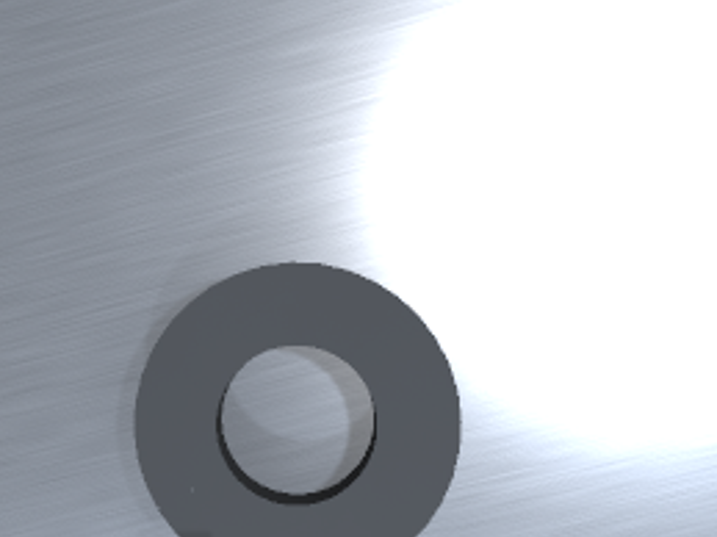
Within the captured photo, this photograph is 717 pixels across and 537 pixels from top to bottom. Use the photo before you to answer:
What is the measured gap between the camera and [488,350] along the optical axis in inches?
13.39

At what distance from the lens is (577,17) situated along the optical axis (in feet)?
1.121

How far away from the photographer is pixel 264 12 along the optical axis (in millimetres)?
340

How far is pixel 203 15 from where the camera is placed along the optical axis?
34.0cm
